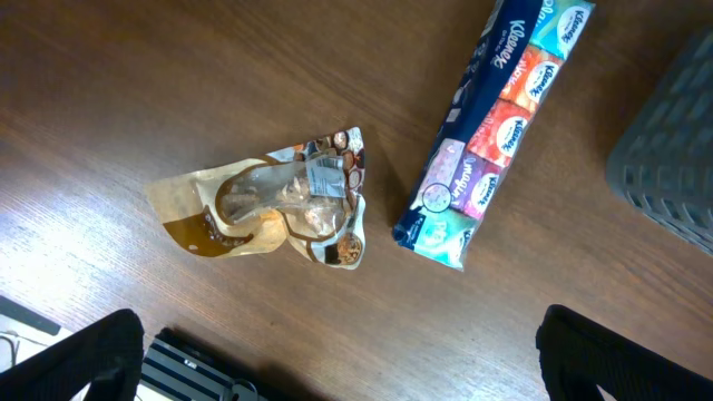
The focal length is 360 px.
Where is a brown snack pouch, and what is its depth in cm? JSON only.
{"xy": [273, 198], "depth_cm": 36.3}
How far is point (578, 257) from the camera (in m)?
0.399
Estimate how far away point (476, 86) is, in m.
0.324
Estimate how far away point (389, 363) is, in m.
0.419
